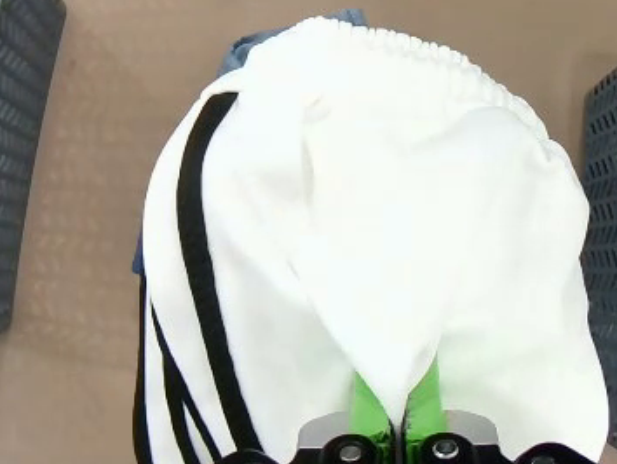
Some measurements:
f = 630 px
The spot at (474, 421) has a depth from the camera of 0.117 m.
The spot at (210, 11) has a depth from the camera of 0.478 m.
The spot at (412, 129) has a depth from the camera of 0.163 m.
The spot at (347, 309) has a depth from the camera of 0.138 m.
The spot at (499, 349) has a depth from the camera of 0.148 m.
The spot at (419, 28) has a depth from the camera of 0.478 m.
